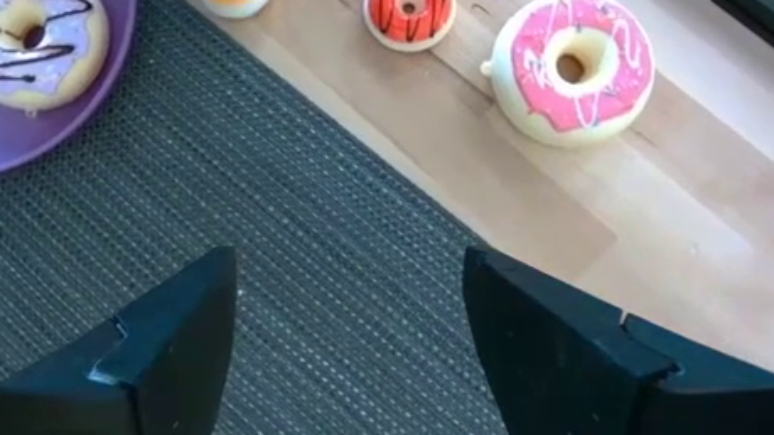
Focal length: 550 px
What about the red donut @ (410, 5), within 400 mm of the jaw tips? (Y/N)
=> Y
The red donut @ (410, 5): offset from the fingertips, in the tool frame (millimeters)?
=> 46 mm right, 42 mm up, 232 mm forward
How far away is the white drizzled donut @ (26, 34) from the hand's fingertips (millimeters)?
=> 289 mm
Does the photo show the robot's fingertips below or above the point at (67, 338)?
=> above
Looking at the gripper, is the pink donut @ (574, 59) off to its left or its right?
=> right
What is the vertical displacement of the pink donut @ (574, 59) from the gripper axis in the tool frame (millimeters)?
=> 15 mm up
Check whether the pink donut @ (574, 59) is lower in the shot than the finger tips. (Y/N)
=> N
